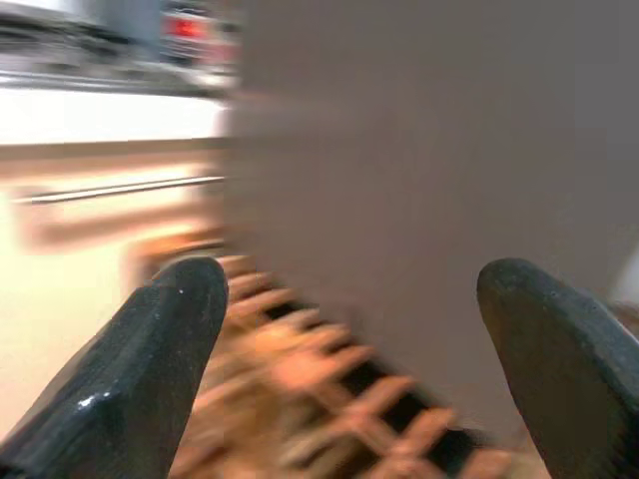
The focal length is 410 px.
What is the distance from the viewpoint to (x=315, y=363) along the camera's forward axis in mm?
387

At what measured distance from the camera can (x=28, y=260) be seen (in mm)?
407

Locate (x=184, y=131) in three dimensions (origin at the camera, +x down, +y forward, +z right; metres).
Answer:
(-0.125, 0.457, -0.157)

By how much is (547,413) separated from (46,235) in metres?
0.47

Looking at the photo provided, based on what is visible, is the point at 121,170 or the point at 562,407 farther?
the point at 121,170

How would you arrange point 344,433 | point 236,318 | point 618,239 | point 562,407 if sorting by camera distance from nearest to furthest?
point 562,407
point 618,239
point 344,433
point 236,318

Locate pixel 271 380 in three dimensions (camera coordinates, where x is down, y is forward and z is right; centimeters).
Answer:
(12.5, 36.3, -4.7)

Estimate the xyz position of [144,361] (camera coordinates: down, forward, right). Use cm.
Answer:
(1.8, 6.1, -2.7)

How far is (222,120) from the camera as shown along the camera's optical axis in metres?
0.44

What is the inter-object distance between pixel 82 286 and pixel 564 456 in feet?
1.66

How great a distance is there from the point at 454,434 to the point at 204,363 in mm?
312

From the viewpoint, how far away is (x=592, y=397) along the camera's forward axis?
63mm

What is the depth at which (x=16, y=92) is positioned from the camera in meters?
0.36

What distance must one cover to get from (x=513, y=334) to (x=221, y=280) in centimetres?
6.5

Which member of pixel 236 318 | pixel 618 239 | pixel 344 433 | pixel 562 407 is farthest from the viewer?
pixel 236 318

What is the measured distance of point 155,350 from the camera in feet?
0.21

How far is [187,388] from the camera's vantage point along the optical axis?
0.07 meters

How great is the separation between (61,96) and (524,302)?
440 millimetres

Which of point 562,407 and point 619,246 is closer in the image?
point 562,407

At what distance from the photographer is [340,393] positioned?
370 millimetres

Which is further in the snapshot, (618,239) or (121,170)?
(121,170)

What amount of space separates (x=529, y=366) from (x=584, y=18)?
0.21 m

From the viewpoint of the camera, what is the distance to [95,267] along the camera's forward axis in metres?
0.46
